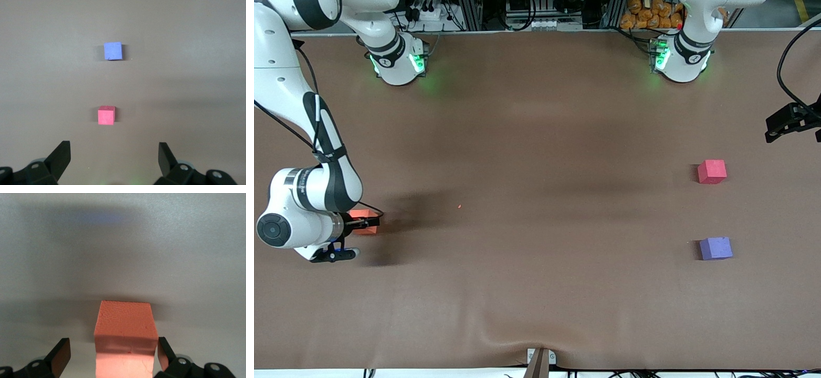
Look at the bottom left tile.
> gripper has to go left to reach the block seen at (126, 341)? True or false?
false
